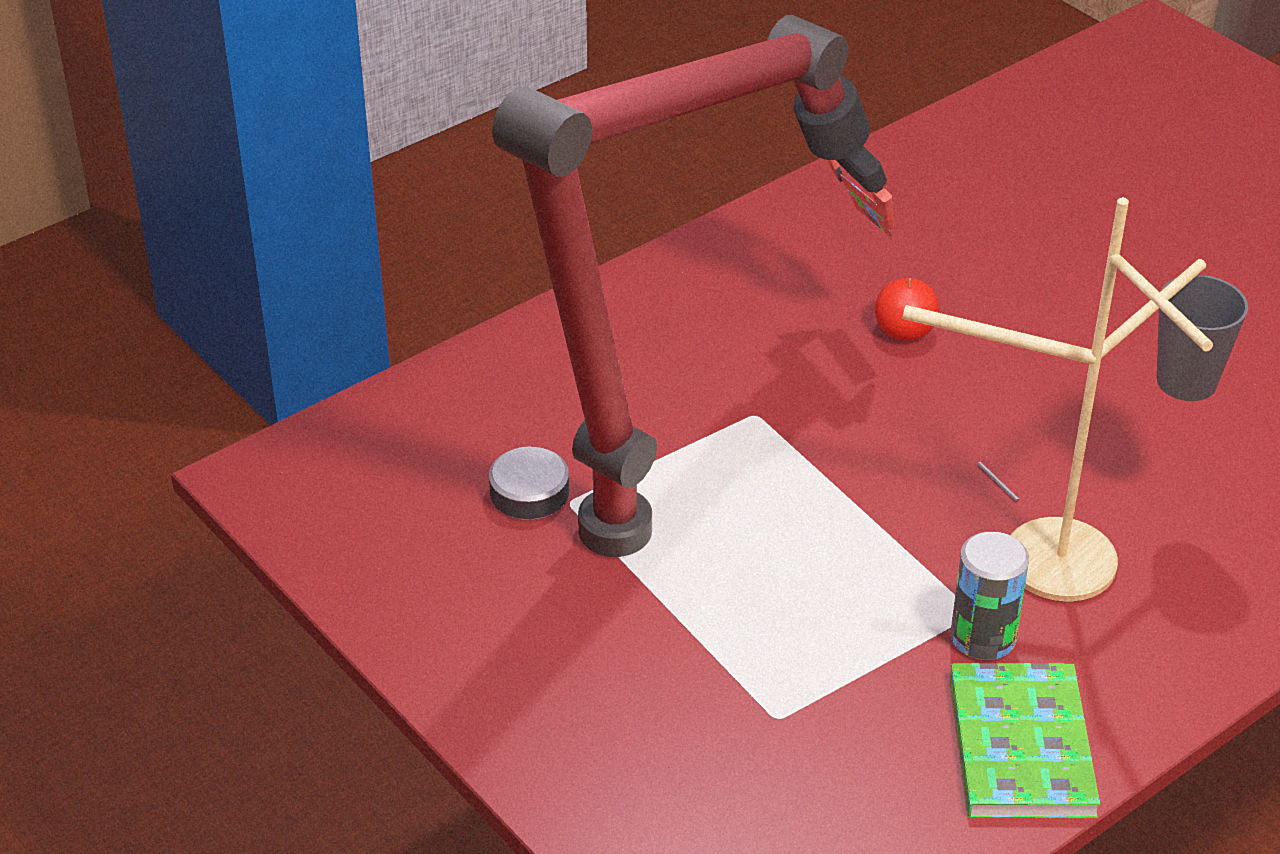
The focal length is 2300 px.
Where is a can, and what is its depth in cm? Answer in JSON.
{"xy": [989, 595], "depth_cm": 222.8}
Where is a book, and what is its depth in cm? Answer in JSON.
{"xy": [1023, 741], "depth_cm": 219.1}
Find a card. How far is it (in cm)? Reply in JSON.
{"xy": [865, 205], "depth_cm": 256.3}
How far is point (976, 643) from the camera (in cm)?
227.6
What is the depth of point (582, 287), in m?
2.125
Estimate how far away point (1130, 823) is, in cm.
316.3
